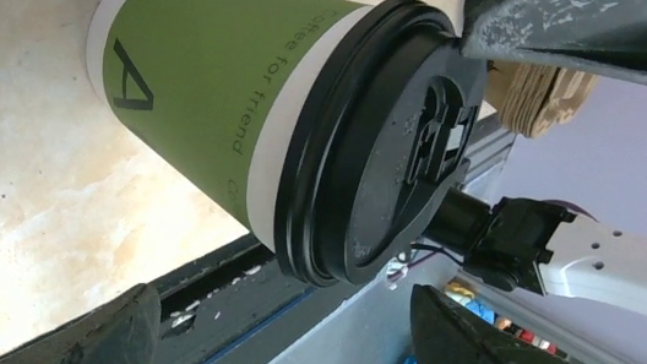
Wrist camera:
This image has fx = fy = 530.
[INFO] remaining stroke from the jaw tips to the black lid: 2 centimetres
[INFO] the green cup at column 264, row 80 approach depth from the gripper tips: 3 centimetres
[INFO] lateral correction for the black lid: right
